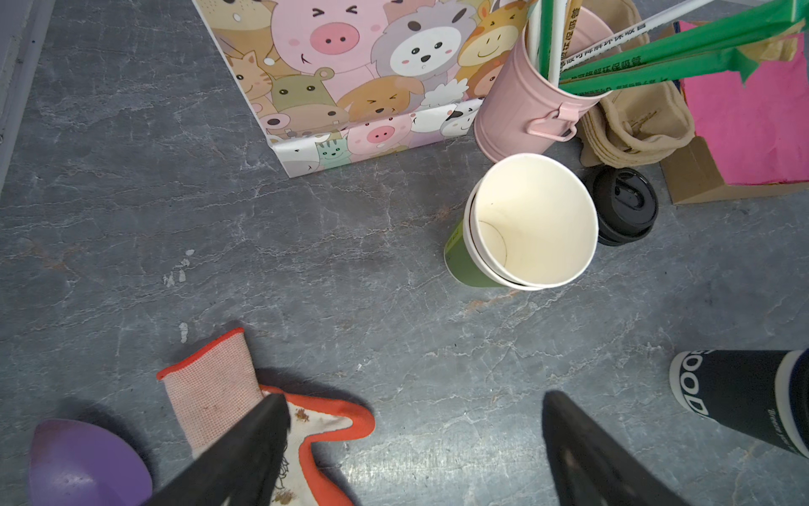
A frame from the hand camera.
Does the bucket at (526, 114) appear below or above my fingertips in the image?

Above.

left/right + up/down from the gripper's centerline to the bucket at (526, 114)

11.1 centimeters right / 7.3 centimeters up.

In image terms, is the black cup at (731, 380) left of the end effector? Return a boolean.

False

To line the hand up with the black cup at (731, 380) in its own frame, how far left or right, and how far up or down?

29.3 centimeters right / 12.7 centimeters down.

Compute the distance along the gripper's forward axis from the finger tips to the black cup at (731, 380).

11.6 centimeters.

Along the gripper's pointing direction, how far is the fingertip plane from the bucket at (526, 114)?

22.6 centimeters.

